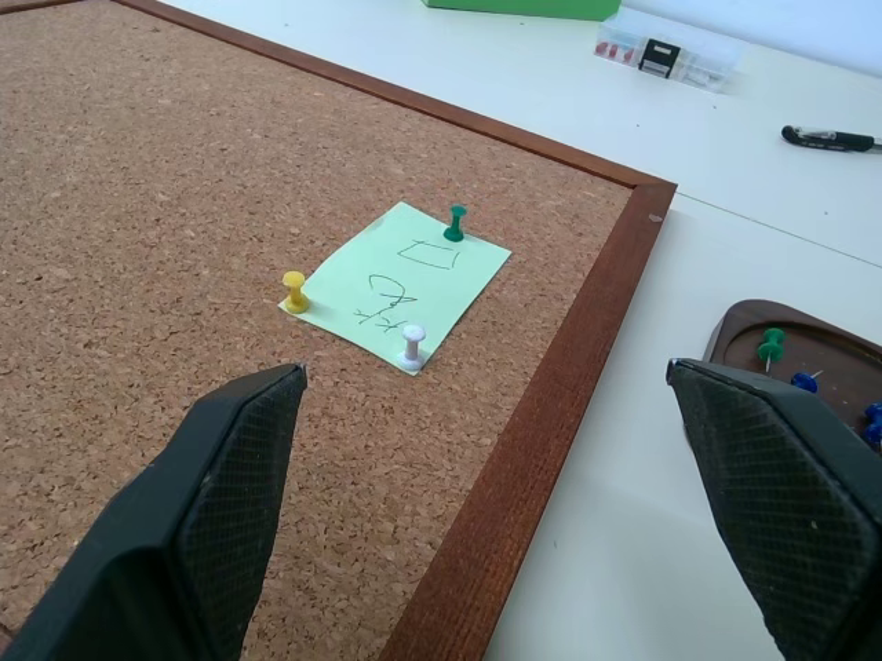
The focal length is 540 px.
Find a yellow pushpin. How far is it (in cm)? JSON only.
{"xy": [295, 303], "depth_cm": 17.2}
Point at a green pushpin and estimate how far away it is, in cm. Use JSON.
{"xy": [769, 351], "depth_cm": 18.8}
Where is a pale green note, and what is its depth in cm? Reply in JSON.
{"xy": [396, 276], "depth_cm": 19.1}
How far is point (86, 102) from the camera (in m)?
0.25
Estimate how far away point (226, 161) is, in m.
0.23
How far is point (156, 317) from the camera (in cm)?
16.3
